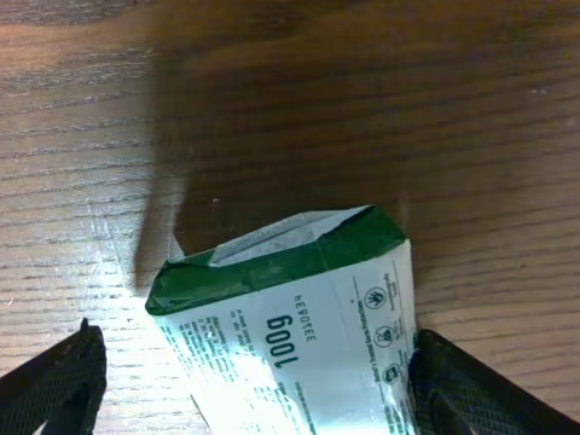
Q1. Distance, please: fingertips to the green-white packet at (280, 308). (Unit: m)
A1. approximately 0.025 m

